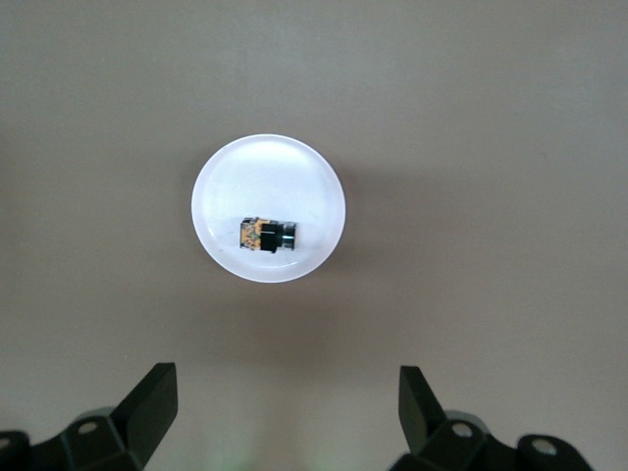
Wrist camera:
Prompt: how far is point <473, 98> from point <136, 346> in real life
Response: 54.9 cm

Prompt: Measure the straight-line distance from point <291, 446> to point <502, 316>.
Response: 37.5 cm

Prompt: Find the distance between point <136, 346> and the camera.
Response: 53.2 cm

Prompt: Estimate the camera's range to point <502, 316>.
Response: 53.2 cm

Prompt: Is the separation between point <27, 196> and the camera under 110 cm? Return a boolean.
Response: true

